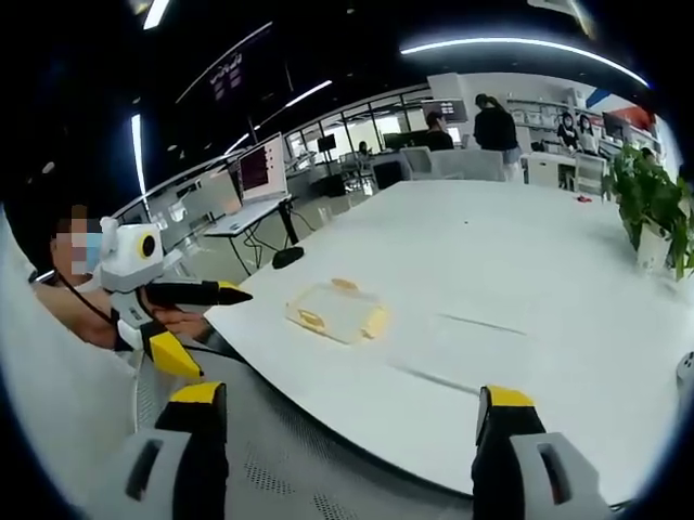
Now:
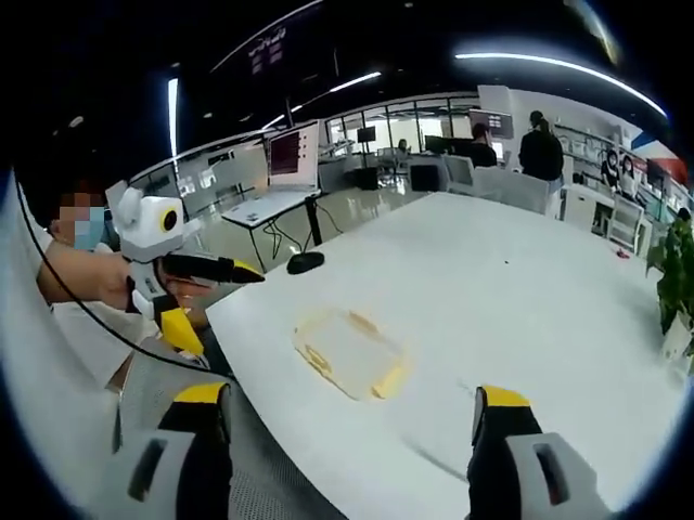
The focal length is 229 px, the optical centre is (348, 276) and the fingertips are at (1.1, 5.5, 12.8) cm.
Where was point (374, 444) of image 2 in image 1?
[371, 375]
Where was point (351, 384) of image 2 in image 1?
[343, 332]
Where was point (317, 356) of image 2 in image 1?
[310, 316]
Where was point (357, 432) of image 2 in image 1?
[354, 369]
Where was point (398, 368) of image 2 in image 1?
[381, 313]
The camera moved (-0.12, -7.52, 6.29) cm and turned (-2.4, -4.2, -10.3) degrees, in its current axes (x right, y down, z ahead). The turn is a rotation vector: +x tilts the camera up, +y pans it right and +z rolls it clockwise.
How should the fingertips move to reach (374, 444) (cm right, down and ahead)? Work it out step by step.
Match in image 1: (371, 375)
Lens distortion: too large to triangulate
Depth ≈ 21.2 cm
Right of the camera ≈ 3.1 cm
Down from the camera ≈ 19.6 cm
Offset = (right, down, depth) - fingertips = (3.1, 19.6, 21.2) - (1.1, 5.5, 12.8) = (2.0, 14.1, 8.4) cm
Would the fingertips close on that exact spot? no
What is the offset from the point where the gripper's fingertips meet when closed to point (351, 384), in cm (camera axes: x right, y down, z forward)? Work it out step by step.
Match in image 1: (343, 332)
Lens distortion: too large to triangulate
Depth ≈ 29.0 cm
Right of the camera ≈ 0.5 cm
Down from the camera ≈ 14.8 cm
Offset = (right, down, depth) - fingertips = (0.5, 14.8, 29.0) - (1.1, 5.5, 12.8) = (-0.6, 9.3, 16.2) cm
Would the fingertips close on that exact spot? no
